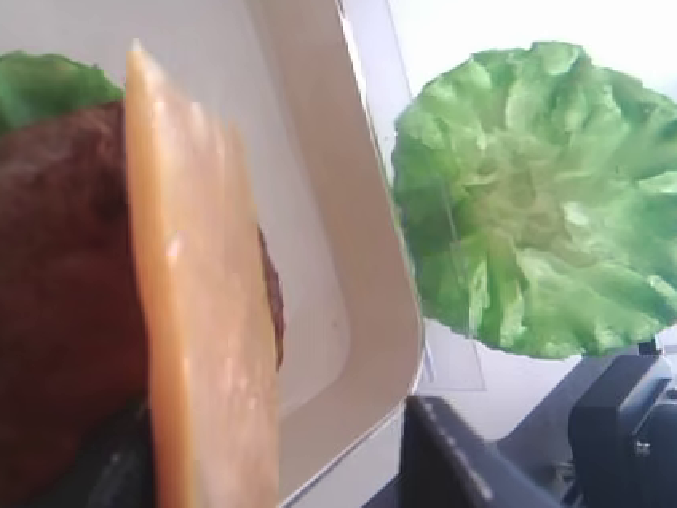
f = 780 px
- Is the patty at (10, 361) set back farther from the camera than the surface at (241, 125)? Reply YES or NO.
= NO.
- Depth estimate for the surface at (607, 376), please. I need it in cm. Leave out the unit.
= 47.3
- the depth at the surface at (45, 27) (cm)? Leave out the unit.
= 19.4
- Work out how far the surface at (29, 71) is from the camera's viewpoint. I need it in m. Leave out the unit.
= 0.161
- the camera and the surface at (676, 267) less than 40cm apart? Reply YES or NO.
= YES.
